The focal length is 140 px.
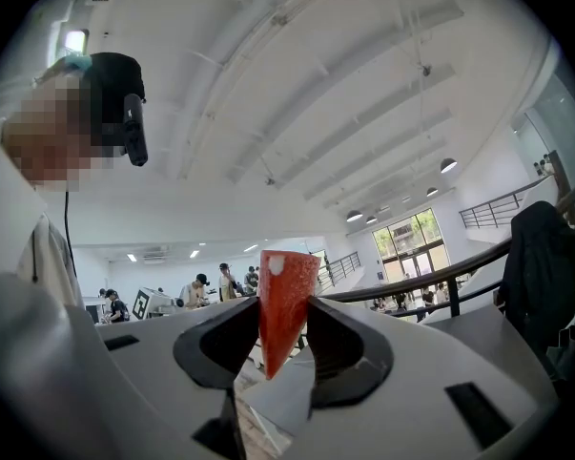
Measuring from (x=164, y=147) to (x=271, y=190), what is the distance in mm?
2953

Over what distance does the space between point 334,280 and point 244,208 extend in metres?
4.353

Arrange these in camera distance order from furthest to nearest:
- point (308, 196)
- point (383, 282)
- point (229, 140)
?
point (383, 282) > point (308, 196) > point (229, 140)

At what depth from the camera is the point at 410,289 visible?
2.430 ft

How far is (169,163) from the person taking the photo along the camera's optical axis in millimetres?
2006

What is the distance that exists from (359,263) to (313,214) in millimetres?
4029

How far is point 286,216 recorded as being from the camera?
4.370 metres

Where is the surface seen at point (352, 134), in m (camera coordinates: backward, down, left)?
(-2.754, -2.169, -1.481)

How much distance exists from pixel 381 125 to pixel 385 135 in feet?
1.689

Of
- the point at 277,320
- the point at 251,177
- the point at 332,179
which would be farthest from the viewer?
the point at 332,179

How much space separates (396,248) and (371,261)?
1.430m

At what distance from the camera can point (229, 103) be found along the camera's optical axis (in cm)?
162.1

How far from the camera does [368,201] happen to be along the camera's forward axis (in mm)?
6405

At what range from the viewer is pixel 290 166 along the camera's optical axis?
373.0 cm

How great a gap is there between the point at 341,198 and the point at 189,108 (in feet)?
18.848

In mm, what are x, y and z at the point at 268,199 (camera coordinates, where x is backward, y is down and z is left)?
(-4022, -860, 543)

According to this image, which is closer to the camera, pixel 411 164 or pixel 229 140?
pixel 229 140

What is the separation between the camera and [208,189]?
2.802m

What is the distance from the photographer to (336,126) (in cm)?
269.2

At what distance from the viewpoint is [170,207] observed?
7.039 feet

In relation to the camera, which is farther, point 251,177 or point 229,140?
point 251,177

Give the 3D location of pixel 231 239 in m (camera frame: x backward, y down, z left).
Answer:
(-2.890, 0.191, 1.182)

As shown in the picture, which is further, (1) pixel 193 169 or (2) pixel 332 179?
(2) pixel 332 179
